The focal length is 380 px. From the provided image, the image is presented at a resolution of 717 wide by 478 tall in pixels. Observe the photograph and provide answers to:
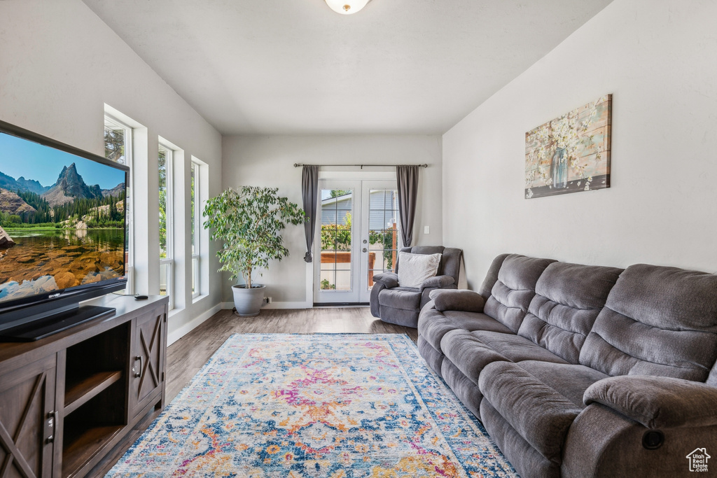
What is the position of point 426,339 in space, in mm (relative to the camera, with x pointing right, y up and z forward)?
(539, -791, 2975)

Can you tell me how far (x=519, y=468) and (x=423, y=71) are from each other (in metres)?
3.07

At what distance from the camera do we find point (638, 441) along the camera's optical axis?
127 centimetres

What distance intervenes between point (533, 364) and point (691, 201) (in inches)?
45.2

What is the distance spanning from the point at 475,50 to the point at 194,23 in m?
2.11

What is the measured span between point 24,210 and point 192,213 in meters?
3.30

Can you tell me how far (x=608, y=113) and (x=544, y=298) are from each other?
4.19 ft

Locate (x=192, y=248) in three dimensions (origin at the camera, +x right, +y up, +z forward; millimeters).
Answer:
(-2082, -123, 4715)

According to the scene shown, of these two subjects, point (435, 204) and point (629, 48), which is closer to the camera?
point (629, 48)

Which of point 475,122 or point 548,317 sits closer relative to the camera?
point 548,317

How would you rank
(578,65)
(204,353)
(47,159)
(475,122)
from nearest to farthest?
(47,159), (578,65), (204,353), (475,122)

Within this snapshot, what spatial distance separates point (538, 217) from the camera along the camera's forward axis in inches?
126

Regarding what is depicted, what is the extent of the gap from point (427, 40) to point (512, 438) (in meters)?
2.67

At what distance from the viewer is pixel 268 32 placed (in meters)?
2.71

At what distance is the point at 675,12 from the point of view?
1.97m

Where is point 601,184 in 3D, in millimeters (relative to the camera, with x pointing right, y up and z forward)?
(1590, 358, 2469)

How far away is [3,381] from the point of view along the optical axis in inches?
49.1

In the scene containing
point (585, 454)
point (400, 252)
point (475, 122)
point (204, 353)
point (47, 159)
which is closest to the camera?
point (585, 454)

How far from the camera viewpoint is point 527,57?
312 cm

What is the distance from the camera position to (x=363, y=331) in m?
4.35

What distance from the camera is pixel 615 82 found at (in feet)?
7.80

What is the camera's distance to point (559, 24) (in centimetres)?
262

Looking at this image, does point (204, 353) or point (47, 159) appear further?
point (204, 353)
